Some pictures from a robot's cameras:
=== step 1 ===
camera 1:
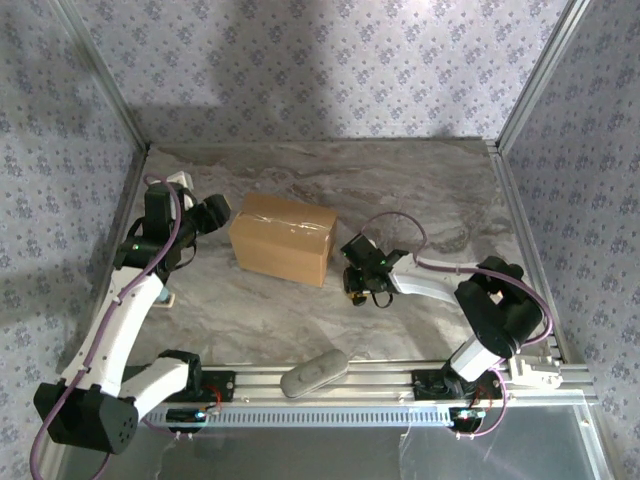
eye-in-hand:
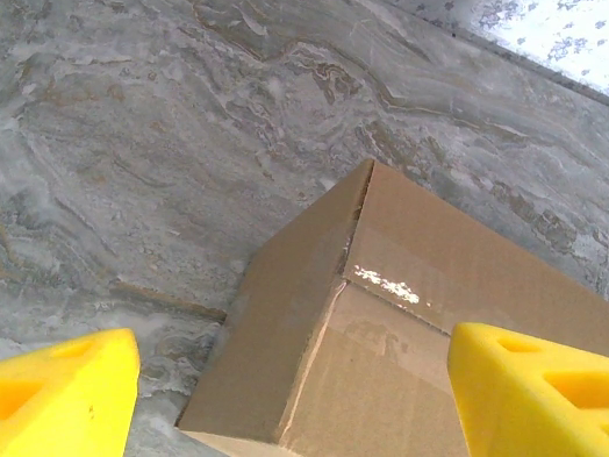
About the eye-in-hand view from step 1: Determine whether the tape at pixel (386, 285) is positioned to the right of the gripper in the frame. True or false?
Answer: true
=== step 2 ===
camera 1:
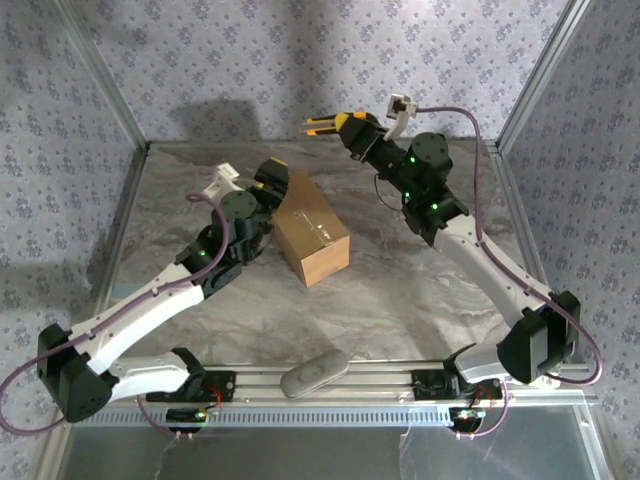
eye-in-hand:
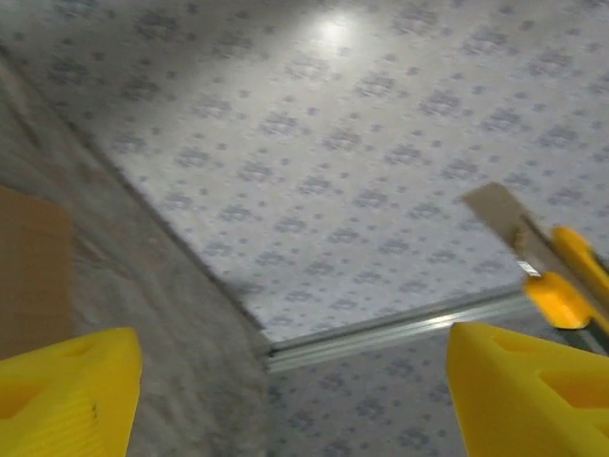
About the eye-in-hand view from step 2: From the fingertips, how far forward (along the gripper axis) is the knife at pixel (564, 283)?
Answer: 5.1 cm
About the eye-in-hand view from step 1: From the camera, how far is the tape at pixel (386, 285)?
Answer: 19.0 cm
